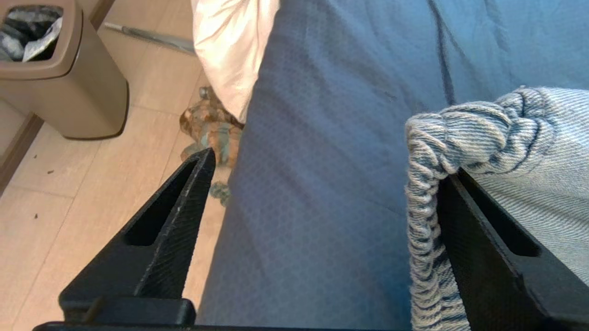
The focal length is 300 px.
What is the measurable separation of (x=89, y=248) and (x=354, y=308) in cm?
86.7

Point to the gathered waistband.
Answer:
(460,133)

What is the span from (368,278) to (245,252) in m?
0.096

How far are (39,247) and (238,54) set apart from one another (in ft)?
2.467

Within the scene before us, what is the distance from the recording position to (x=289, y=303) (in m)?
0.213

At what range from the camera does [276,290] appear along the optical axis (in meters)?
0.216

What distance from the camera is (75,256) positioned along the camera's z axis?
808 mm

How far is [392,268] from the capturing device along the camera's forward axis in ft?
0.746

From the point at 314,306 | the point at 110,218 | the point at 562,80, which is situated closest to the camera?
the point at 314,306

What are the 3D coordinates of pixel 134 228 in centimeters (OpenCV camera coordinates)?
(-4.4, 1.6, 8.0)

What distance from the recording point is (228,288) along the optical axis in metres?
0.224

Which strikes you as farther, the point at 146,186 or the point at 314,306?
the point at 146,186

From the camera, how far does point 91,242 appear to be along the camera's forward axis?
0.823 m

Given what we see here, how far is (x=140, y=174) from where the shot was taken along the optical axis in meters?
0.900

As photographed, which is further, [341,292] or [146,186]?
[146,186]

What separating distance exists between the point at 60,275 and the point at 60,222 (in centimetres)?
14.3

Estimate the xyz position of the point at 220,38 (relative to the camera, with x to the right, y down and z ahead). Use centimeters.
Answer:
(-16.4, -28.3, 64.6)

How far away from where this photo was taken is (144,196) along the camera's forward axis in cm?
87.7
